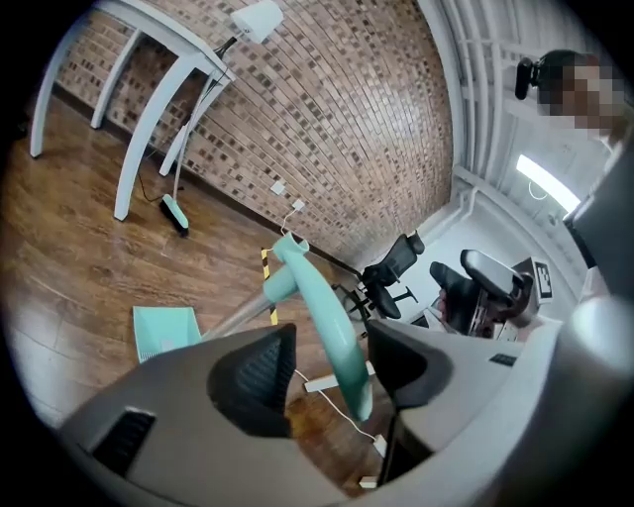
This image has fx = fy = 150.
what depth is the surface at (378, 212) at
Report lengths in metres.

1.74 metres

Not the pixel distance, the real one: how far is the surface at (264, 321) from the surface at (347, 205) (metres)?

1.27 metres

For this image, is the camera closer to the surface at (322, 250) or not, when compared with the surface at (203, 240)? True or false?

False

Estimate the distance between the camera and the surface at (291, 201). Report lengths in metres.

1.24 metres

